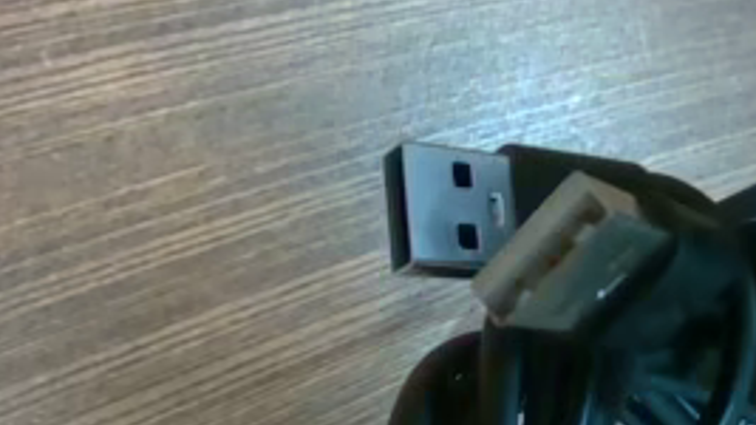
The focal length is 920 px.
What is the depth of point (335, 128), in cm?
23.8
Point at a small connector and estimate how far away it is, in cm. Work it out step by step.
Location: (587, 242)
Opposite edges: (502, 323), (632, 197)
Size in pixels = sqrt((632 - 502)^2 + (323 - 197)^2) = 181 px
True size ≈ 2.1 cm
Distance from the camera = focal length * true size / size in pixels = 920 * 2.1 / 181 = 10.7 cm
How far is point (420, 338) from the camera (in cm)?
25.6
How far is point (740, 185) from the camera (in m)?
0.325
